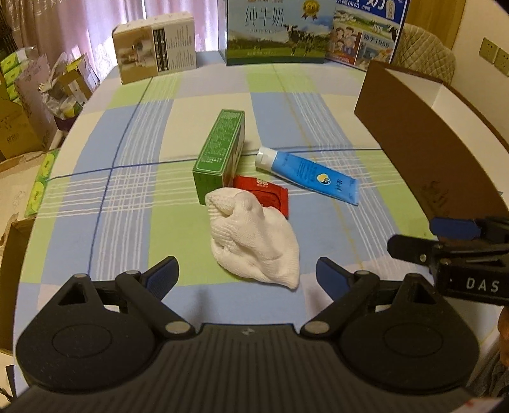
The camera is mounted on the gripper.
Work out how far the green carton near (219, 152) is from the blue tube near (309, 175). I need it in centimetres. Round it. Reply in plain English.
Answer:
Estimated: 11 cm.
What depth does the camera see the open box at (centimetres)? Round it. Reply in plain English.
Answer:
26 cm from the camera.
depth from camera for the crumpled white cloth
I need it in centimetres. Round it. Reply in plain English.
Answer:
Looks like 18 cm.
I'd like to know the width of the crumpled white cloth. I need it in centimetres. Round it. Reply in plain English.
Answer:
8 cm, roughly.
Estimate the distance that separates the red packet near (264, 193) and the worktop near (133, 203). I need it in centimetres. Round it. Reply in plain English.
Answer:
~15 cm
